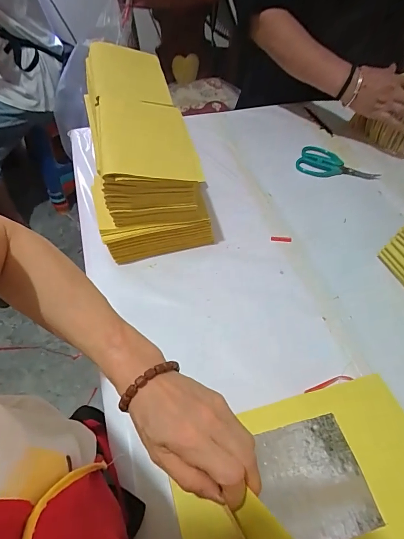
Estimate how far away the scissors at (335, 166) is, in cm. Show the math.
Edges: (300, 156), (377, 179)
Actual span across the view ≈ 15.5 cm
Span in the image = √((377 − 300)² + (179 − 156)²) = 80 px
Focal length ≈ 340 px
Distance from the camera = focal length × actual span ÷ span in the image = 340 × 15.5 ÷ 80 = 65.9 cm
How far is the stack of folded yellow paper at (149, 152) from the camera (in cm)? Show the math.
Edges: (110, 43), (146, 258)
Actual span across the view ≈ 34.0 cm
Span in the image = √((146 − 110)² + (258 − 43)²) = 218 px
Distance from the camera = focal length × actual span ÷ span in the image = 340 × 34.0 ÷ 218 = 53.0 cm
